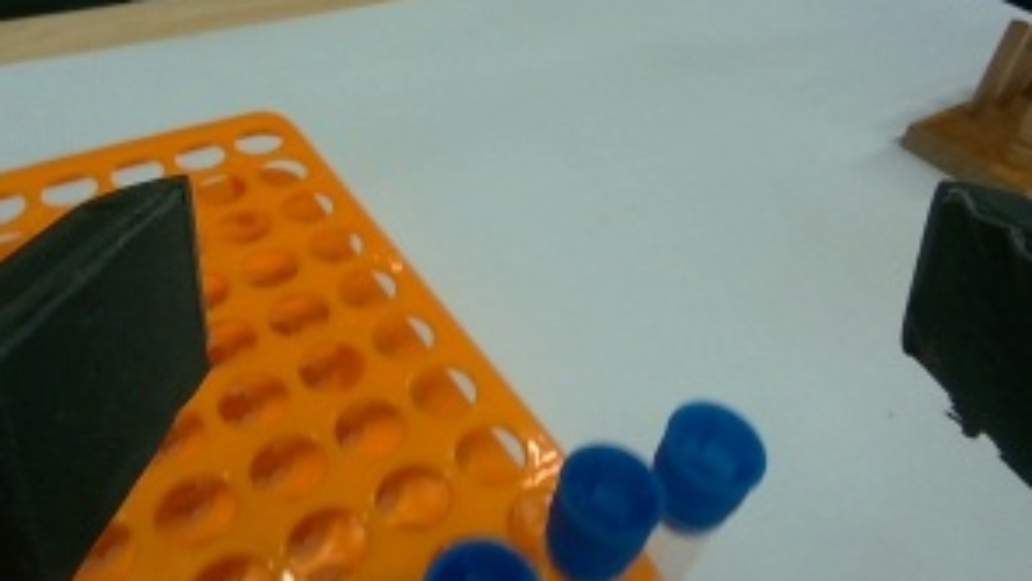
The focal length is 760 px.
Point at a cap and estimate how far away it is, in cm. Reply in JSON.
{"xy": [711, 453], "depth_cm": 12.2}
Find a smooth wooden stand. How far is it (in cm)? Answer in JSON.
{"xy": [1019, 134], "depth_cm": 38.6}
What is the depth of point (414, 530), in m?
0.18
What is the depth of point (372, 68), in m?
0.44
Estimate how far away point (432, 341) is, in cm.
22.8
